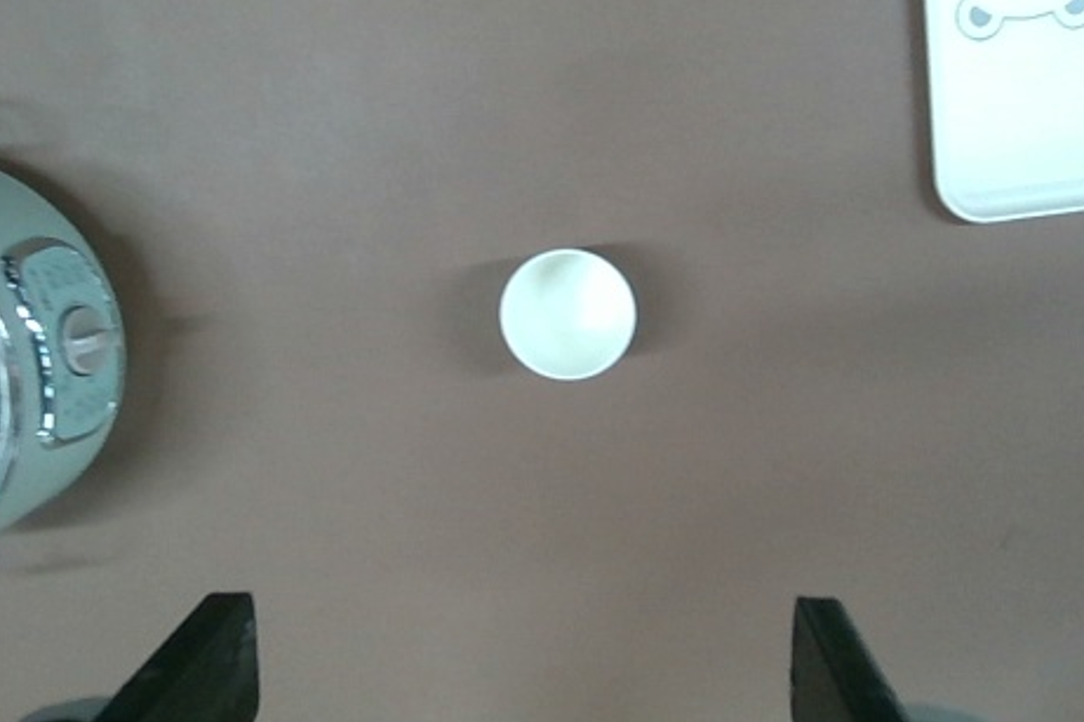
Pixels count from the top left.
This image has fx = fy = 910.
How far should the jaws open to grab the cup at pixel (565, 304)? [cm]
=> 8.0 centimeters
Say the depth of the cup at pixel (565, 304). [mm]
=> 567 millimeters
